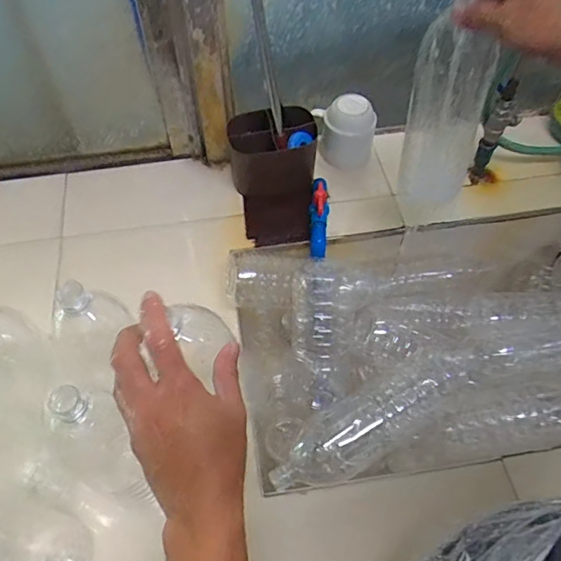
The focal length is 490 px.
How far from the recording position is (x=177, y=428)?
339mm

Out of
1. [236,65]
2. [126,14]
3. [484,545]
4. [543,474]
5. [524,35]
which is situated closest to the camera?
[484,545]

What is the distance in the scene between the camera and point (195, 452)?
0.340m

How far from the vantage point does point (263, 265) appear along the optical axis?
0.767 metres

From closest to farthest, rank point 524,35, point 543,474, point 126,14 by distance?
point 524,35 < point 543,474 < point 126,14

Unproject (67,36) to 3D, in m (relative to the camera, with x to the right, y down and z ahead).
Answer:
(-0.348, -0.398, 0.785)

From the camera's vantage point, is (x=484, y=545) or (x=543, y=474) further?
(x=543, y=474)

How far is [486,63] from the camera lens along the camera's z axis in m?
0.585

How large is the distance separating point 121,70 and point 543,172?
2.730 feet

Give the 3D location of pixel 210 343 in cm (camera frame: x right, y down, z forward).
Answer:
(-6.1, 5.4, 42.1)

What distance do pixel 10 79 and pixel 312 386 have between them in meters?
0.746

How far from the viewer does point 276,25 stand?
0.829 meters

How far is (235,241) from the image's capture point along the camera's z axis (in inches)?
34.78

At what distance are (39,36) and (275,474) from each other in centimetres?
77.3

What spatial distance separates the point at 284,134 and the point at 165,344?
63.1 centimetres

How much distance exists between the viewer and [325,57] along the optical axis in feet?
2.970

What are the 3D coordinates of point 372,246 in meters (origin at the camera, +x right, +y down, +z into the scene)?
(0.168, -0.062, 0.907)

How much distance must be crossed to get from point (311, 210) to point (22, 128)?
566mm

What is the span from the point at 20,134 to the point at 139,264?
0.342 metres

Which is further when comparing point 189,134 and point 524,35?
point 189,134

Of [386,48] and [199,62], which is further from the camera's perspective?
[386,48]

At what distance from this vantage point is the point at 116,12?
2.445 feet

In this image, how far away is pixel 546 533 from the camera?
0.342 metres
